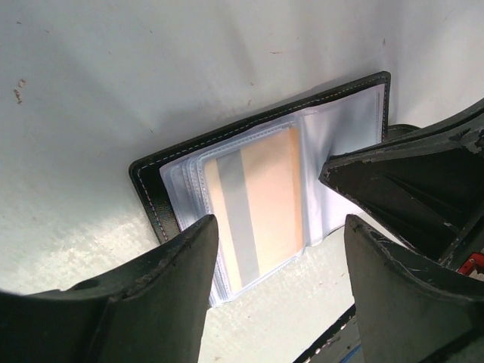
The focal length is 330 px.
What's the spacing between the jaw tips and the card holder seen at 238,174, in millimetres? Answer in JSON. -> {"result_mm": 35}
